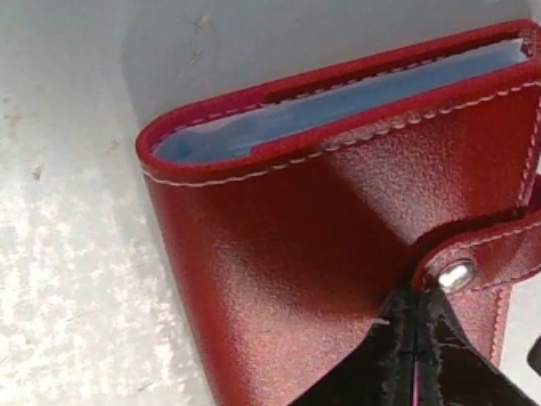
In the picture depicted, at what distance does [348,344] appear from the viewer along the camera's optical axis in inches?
5.69

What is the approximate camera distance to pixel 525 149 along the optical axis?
12.9 cm

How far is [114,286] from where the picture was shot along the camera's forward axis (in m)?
0.134

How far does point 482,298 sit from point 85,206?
0.088 metres

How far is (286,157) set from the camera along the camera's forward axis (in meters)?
0.111

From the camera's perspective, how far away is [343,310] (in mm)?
138

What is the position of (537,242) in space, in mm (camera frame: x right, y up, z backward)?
(59, -9, -145)

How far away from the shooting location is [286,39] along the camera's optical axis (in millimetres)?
113

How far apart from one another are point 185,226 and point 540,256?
83 millimetres

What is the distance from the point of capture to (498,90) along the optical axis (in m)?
0.119

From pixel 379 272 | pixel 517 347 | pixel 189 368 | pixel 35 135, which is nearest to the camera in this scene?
pixel 35 135

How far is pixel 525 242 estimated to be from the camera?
143mm

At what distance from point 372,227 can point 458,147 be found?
0.071 ft

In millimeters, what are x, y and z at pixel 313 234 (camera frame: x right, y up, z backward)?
(8, -5, -122)

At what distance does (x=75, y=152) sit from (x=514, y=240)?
0.287 feet

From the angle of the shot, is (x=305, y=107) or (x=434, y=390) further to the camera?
(x=305, y=107)

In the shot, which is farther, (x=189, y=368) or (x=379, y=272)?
(x=189, y=368)

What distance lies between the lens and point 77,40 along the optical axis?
0.103 metres

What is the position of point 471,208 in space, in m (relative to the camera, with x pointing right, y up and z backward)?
(0.040, -0.001, -0.134)

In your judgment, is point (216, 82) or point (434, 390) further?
point (216, 82)

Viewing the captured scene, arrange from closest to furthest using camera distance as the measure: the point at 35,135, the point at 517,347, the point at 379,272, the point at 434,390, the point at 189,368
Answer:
the point at 434,390
the point at 35,135
the point at 379,272
the point at 189,368
the point at 517,347

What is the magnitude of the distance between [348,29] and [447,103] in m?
0.021
